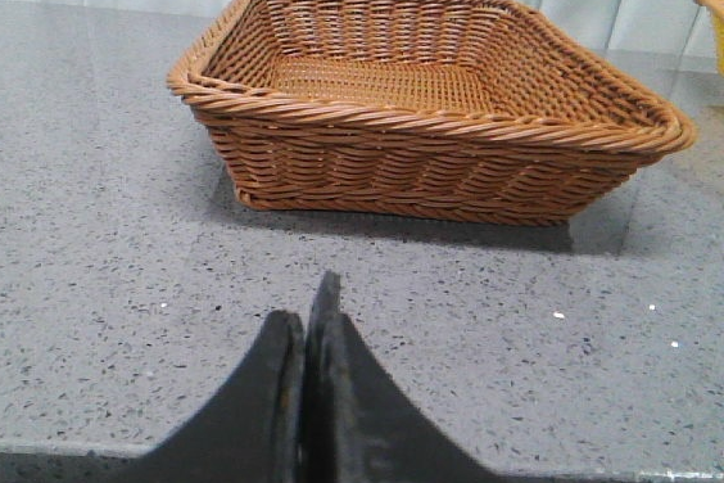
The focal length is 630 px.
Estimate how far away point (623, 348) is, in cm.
24.3
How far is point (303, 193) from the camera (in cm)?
30.9
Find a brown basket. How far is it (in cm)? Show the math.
Location: (320, 104)
Opposite edges: (173, 90), (689, 120)
Size in the image = sqrt((689 - 173)^2 + (120 - 90)^2) = 517 px
Actual size ≈ 23.2 cm
Depth = focal length * actual size / size in the image = 630 * 23.2 / 517 = 28.3 cm
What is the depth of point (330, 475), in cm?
7.4
